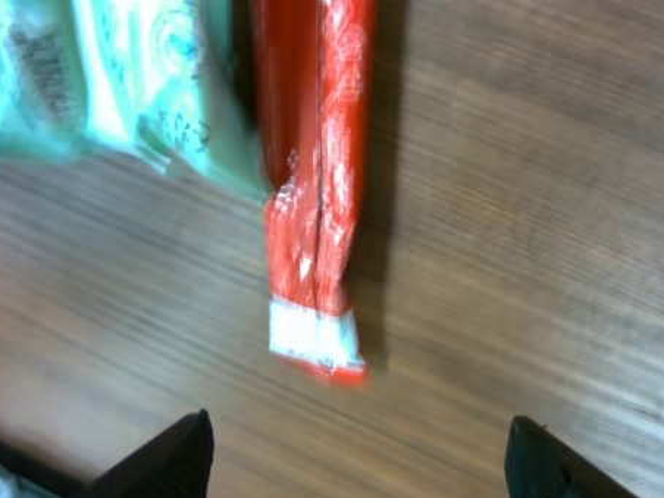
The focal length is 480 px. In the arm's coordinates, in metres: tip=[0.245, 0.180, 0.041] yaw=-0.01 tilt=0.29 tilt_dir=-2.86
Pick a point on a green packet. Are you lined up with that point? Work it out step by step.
Green packet: pixel (106, 68)
Where the gripper would land: (411, 291)
Offset right in the picture ≈ -0.061 m
Offset up in the picture ≈ 0.064 m
Picture right, in the arm's axes = (cos(yaw), sin(yaw)) = (cos(-0.01), sin(-0.01)) = (1.000, -0.010)
Picture up, in the arm's axes = (-sin(yaw), cos(yaw)) = (0.010, 1.000)
Move = offset right * picture right + offset up * picture up = -0.061 * (1.000, -0.010) + 0.064 * (0.010, 1.000) = (-0.060, 0.065) m
Target = tip + move = (0.245, 0.180) + (-0.060, 0.065) = (0.185, 0.245) m
Distance to move = sqrt((-0.060)^2 + 0.065^2) = 0.088 m
Lined up (within 0.02 m)? 0.088 >= 0.02, so no
